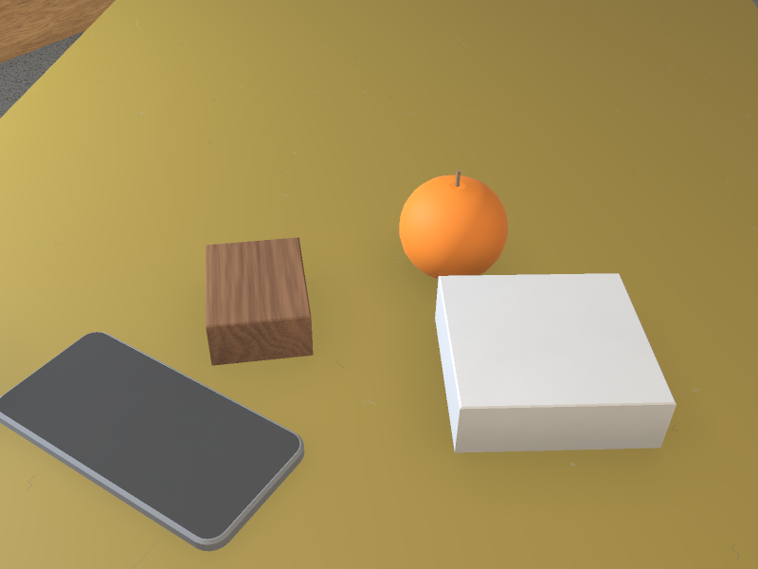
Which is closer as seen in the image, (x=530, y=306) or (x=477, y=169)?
(x=530, y=306)

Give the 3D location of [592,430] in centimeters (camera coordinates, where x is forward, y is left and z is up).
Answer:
(40.3, -10.6, -7.2)

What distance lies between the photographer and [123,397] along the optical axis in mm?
424

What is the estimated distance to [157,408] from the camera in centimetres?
41.9

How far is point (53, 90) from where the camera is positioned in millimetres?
713

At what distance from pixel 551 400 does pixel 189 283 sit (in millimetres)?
241

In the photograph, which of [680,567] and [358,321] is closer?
[680,567]

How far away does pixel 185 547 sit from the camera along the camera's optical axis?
0.366 meters

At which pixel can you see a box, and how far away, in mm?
[548,364], 412 mm

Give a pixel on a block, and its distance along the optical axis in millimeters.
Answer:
(257, 302), 452 millimeters

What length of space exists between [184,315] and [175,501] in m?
0.140

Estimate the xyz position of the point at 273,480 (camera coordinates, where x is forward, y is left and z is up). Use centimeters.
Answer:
(38.6, 5.0, -9.3)

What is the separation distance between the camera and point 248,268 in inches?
18.68

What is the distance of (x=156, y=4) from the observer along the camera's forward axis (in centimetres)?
87.5

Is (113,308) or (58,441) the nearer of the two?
(58,441)

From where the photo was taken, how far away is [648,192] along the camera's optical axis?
601 mm

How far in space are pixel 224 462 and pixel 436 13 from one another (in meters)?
0.620

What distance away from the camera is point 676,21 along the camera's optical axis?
2.832 feet

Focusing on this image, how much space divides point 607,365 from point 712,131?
1.157ft
